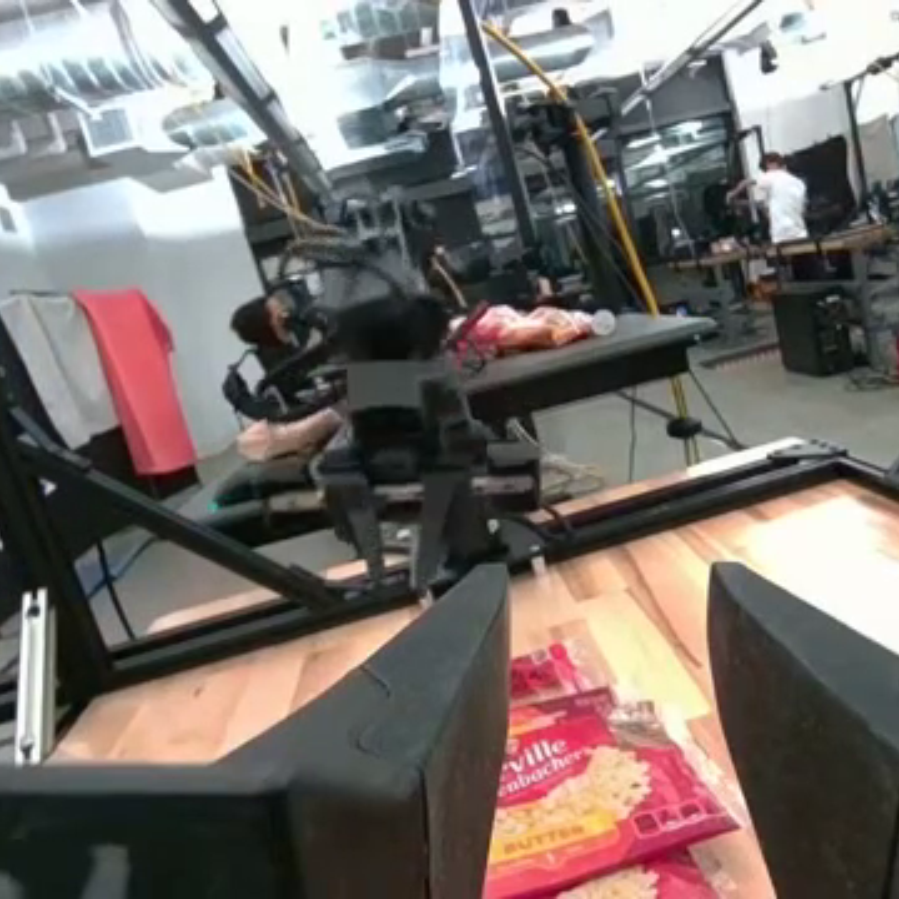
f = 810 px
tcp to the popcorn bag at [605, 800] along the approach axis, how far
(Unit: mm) Approximately 199 millimeters
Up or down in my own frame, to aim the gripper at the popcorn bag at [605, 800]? Down
